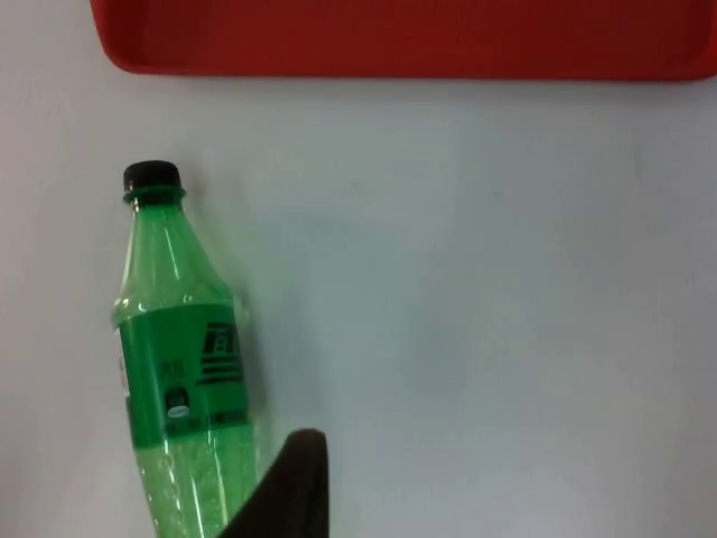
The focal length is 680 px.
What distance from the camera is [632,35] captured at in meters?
0.347

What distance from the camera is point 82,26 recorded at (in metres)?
0.437

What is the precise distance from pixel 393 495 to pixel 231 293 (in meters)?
0.135

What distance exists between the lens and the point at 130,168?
0.364 metres

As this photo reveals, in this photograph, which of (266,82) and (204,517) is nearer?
(204,517)

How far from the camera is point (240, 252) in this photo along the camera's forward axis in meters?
0.387

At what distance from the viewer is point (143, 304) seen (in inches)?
13.11

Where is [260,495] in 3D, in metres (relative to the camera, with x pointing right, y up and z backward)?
(-0.013, -0.028, -0.093)

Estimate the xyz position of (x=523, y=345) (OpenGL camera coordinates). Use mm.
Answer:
(83, -29, -340)

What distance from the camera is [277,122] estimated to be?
15.46 inches

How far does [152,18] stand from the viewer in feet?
1.367

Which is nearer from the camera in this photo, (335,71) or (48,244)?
(335,71)

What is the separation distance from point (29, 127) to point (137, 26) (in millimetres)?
96

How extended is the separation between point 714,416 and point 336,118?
0.243 metres

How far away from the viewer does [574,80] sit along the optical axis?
1.156 ft

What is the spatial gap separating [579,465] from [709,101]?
0.187 m

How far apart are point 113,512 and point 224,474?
0.102m

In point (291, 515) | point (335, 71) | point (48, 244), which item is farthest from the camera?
point (48, 244)

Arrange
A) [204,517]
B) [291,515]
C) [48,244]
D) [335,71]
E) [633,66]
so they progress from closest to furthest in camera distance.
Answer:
1. [291,515]
2. [204,517]
3. [633,66]
4. [335,71]
5. [48,244]

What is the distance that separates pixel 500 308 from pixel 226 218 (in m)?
0.163

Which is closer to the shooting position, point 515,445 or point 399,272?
point 515,445

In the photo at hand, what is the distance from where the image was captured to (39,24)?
1.462 feet

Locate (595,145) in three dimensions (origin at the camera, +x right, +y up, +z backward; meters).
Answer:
(0.120, 0.072, -0.346)
